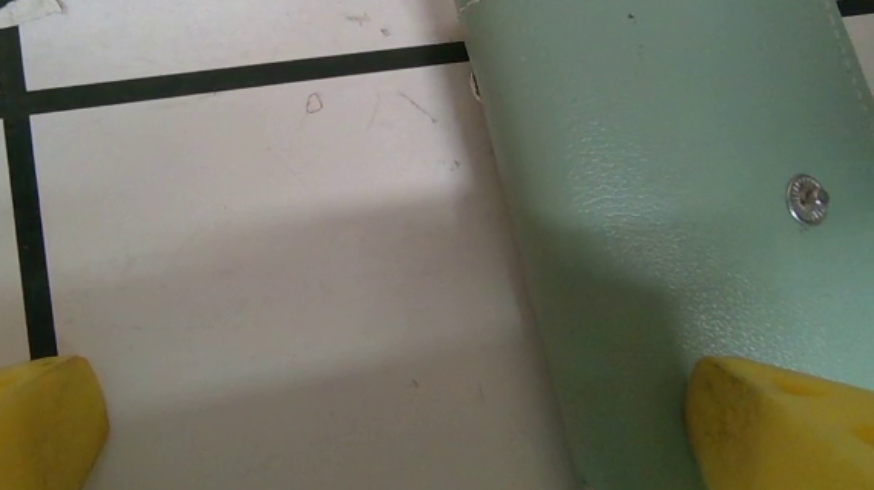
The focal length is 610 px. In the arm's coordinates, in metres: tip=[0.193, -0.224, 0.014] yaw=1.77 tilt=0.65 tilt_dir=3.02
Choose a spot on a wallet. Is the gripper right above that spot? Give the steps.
Wallet: pixel (675, 91)
Going straight down, the gripper lands at: (376, 373)
Error right in the picture ≈ 0.045 m
Error up in the picture ≈ 0.046 m
Picture right, in the arm's axes = (cos(yaw), sin(yaw)) = (cos(1.77), sin(1.77)) = (-0.198, 0.980)
Picture up, in the arm's axes = (-sin(yaw), cos(yaw)) = (-0.980, -0.198)
Move = error right * picture right + error up * picture up = 0.045 * (-0.198, 0.980) + 0.046 * (-0.980, -0.198) = (-0.054, 0.035) m
New position = tip + move = (0.193, -0.224) + (-0.054, 0.035) = (0.139, -0.189) m
Length of the move = sqrt((-0.054)^2 + 0.035^2) = 0.064 m
Lined up (within 0.02 m)? 0.064 >= 0.02, so no
